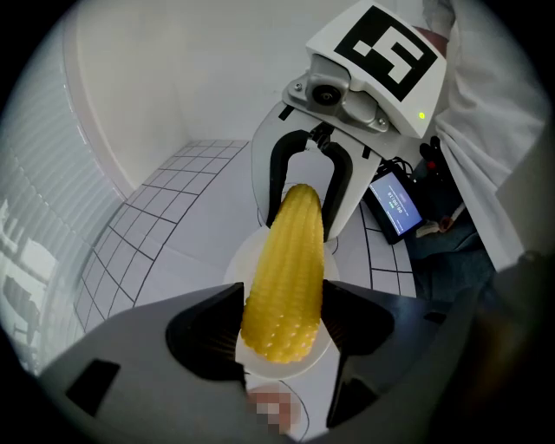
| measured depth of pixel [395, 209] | 7 inches |
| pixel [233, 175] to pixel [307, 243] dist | 9 inches |
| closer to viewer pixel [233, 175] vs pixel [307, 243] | pixel [307, 243] |
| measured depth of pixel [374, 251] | 7 inches |
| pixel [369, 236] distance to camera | 7 inches |
